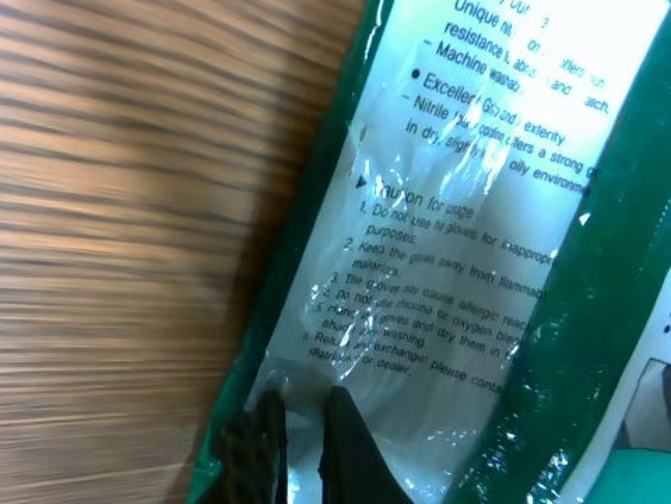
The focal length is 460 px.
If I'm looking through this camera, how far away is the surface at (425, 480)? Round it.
Close to 11 centimetres.
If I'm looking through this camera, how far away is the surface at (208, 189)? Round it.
Close to 8 centimetres.
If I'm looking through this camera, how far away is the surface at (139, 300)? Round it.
Close to 8 centimetres.
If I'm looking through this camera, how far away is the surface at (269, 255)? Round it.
Close to 9 centimetres.
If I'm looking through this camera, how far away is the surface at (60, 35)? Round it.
Close to 6 centimetres.
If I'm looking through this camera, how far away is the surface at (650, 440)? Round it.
Close to 11 centimetres.
